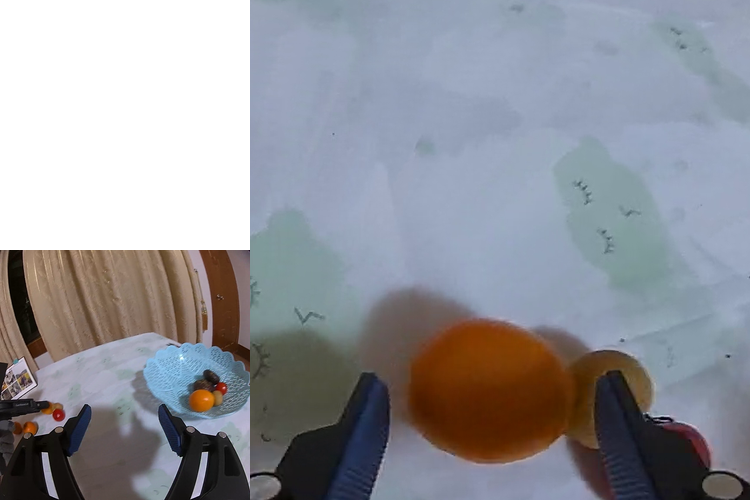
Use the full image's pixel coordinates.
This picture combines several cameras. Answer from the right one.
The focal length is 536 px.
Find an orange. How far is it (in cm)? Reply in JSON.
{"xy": [490, 393], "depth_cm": 12.1}
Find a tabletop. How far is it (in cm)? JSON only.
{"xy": [411, 67], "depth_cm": 21.6}
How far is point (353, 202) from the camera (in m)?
0.17
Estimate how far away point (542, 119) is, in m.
0.22
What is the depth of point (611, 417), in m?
0.11
